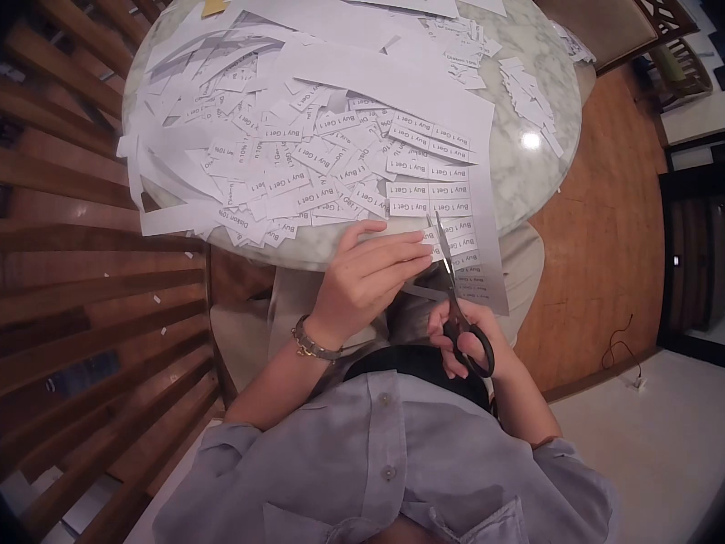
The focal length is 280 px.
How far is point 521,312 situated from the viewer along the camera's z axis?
366mm

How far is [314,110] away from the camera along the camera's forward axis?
23.1 centimetres

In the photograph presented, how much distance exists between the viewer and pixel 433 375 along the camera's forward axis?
30.6cm

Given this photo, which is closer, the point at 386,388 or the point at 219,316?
the point at 386,388

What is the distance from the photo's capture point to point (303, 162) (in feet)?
0.781

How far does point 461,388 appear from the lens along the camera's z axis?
0.302 metres

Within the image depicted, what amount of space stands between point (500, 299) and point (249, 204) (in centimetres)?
28.2

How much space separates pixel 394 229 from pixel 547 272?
3.585 ft

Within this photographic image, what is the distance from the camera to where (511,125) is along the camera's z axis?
248mm

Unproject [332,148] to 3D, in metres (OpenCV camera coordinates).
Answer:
(-0.028, -0.113, 0.238)

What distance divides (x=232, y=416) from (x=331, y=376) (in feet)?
0.461

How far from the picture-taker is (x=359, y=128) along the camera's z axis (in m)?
0.237

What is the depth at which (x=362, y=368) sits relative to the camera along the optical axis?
322 mm

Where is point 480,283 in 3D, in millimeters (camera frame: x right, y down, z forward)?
(128, 13, 284)

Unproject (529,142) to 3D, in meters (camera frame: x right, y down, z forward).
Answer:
(0.188, -0.145, 0.248)

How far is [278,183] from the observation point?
23.7cm

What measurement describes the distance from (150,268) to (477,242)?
49.73 inches

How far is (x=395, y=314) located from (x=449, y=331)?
0.188 m

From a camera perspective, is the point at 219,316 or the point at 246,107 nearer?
the point at 246,107

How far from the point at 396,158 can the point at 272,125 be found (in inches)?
4.87
